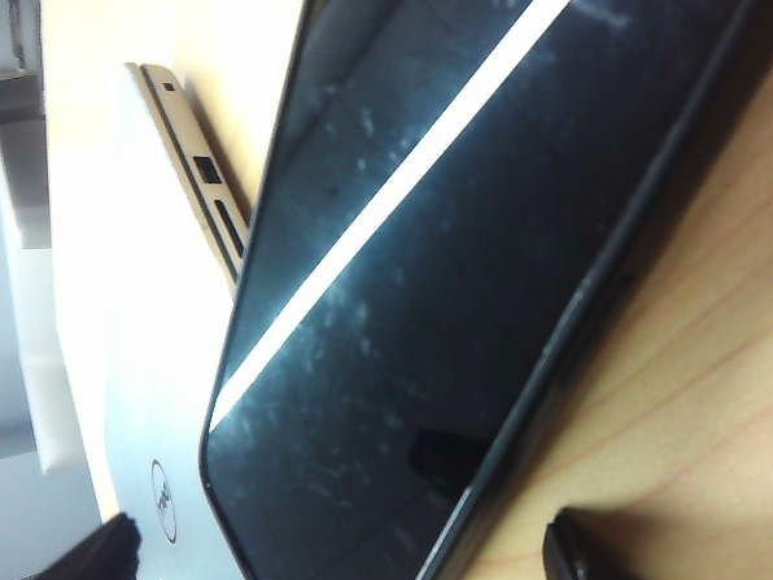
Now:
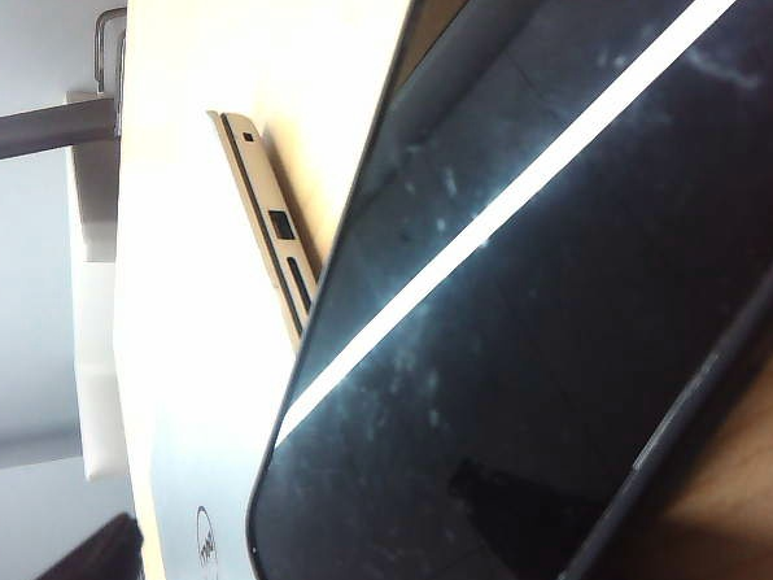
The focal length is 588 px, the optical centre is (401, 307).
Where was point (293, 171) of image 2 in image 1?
[216, 117]
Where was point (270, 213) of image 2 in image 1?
[195, 159]
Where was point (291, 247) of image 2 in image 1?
[218, 190]
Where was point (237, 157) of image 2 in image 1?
[159, 106]
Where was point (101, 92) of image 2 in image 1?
[22, 69]
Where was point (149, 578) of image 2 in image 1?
hidden
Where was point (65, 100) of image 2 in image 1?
out of view
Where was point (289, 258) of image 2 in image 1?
[217, 201]
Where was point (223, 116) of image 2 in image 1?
[142, 67]
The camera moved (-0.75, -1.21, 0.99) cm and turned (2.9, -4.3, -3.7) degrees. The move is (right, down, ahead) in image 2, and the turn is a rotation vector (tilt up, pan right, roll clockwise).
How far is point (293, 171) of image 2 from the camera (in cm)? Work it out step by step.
In image 1: (216, 117)
Lens distortion: small
Corrected for the turn = (216, 117) rotated by (-2.9, 4.3, 3.7) degrees = (277, 143)
Parallax in y = 143 - 171 = -28 px
Pixels from centre = 143 - 307 = -164 px
Depth = (focal length * move down - pixels from centre * move ahead) / parallax = (588 * (-1.21) - (-164) * 0.99) / (-28) = (-711.48 - (-162.36)) / (-28) = -549.12 / (-28) = 19.6 cm
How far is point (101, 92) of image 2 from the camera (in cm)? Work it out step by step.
In image 1: (22, 69)
Lens distortion: small
Corrected for the turn = (22, 69) rotated by (-2.9, 4.3, 3.7) degrees = (102, 91)
Parallax in x = 102 - 101 = 1 px, too small to triangulate
Estimated depth ≈ 225.5 cm
